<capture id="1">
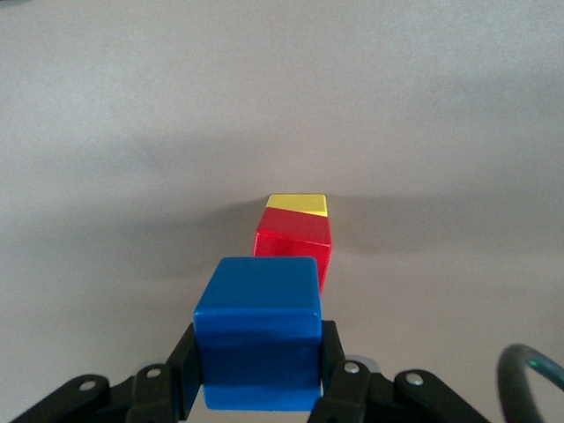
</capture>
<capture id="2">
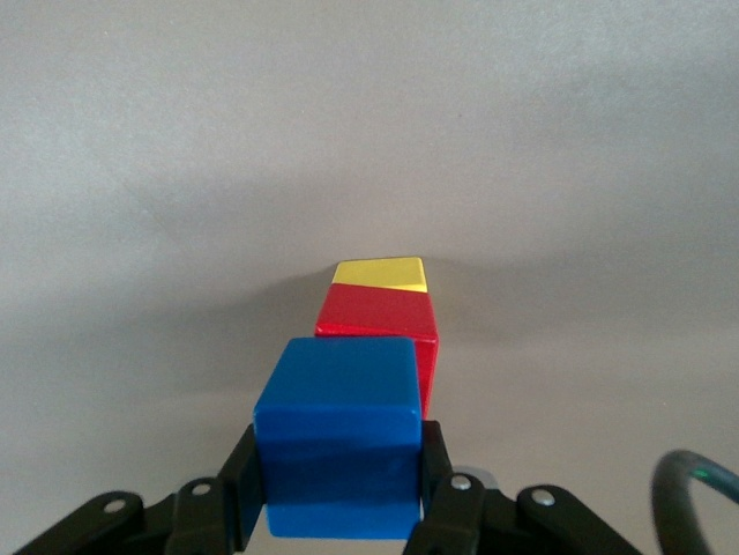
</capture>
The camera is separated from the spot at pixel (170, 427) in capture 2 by 0.315 m.
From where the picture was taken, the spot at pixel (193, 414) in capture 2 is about 0.311 m away.
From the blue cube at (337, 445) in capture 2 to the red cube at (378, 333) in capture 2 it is 0.055 m.
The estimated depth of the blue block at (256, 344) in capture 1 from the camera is 0.132 m.
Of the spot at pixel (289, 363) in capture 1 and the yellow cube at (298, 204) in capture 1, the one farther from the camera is the yellow cube at (298, 204) in capture 1.
